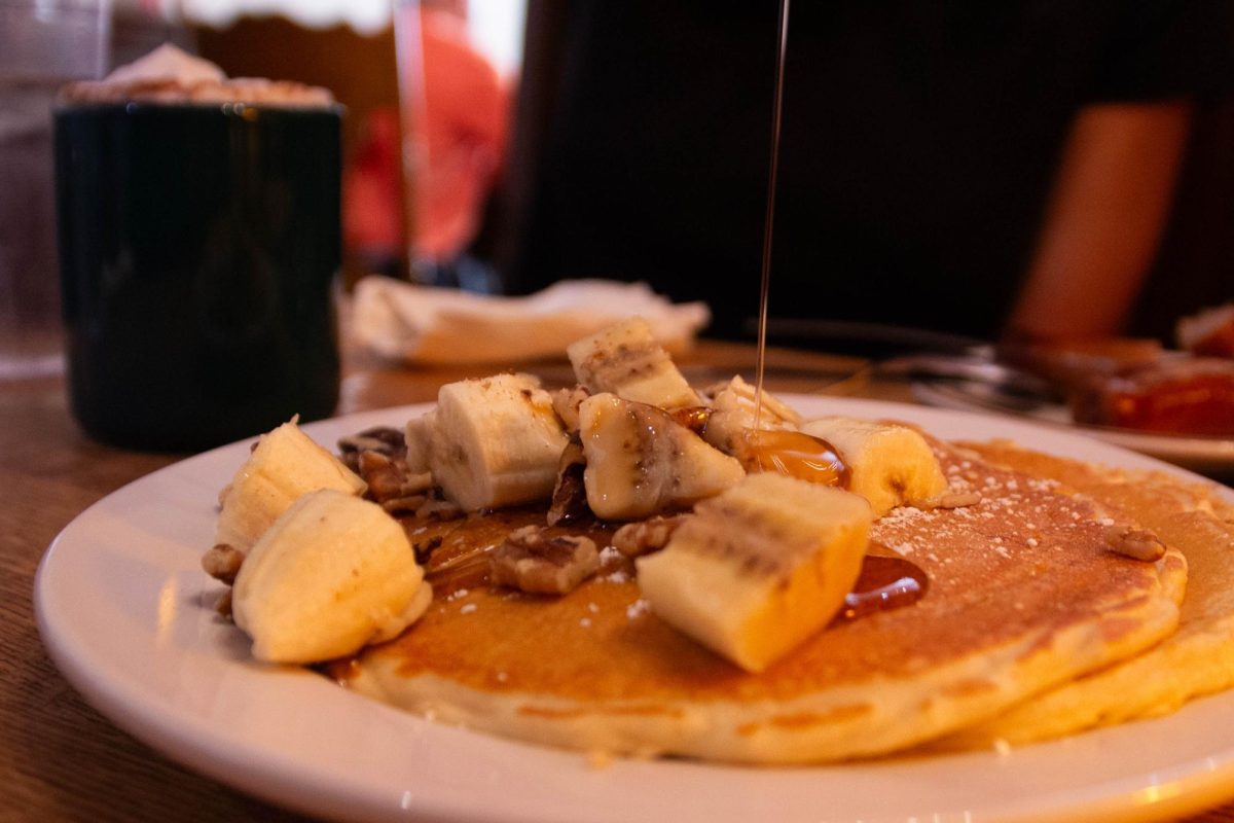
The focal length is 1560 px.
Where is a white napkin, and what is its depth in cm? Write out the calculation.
Pixel: (507, 319)
Opposite edges: (352, 321), (710, 314)
Size in the image = √((710 − 352)² + (321 − 314)²) = 358 px
Real size ≈ 12.6 cm
Distance = focal length × real size / size in the image = 1560 × 12.6 / 358 = 54.9 cm
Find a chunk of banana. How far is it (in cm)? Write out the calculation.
Pixel: (759, 568)
Opposite edges: (658, 614), (870, 513)
Size in the image = √((870 − 658)² + (614 − 513)²) = 235 px
Real size ≈ 3.7 cm
Distance = focal length × real size / size in the image = 1560 × 3.7 / 235 = 24.6 cm
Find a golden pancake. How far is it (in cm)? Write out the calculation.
Pixel: (827, 686)
Opposite edges: (352, 686), (1178, 594)
Size in the image = √((1178 − 352)² + (686 − 594)²) = 831 px
Real size ≈ 13.4 cm
Distance = focal length × real size / size in the image = 1560 × 13.4 / 831 = 25.2 cm
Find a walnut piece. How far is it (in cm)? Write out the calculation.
Pixel: (543, 562)
Opposite edges: (488, 562), (599, 561)
Size in the image = √((599 − 488)² + (562 − 561)²) = 111 px
Real size ≈ 1.9 cm
Distance = focal length × real size / size in the image = 1560 × 1.9 / 111 = 26.7 cm
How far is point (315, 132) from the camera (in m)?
0.40
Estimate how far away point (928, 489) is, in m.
0.32
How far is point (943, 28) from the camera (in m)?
0.73
